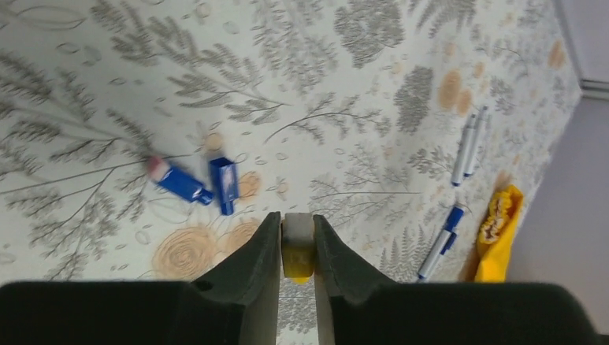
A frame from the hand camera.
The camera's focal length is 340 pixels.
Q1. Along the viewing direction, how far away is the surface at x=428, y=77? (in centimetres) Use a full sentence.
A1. Seen from the camera, the surface at x=428, y=77 lies at a depth of 30.8 cm.

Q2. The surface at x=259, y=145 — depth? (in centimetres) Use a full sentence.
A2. The surface at x=259, y=145 lies at roughly 21.3 cm from the camera.

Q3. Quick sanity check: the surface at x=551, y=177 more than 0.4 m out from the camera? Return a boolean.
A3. True

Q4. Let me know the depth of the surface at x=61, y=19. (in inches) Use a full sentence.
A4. Along the camera's viewing axis, the surface at x=61, y=19 is 5.2 in out.

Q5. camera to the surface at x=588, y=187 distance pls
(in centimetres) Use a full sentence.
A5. From the lens, the surface at x=588, y=187 is about 68.0 cm away.

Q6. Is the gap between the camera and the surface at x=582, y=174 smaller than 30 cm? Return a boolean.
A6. False

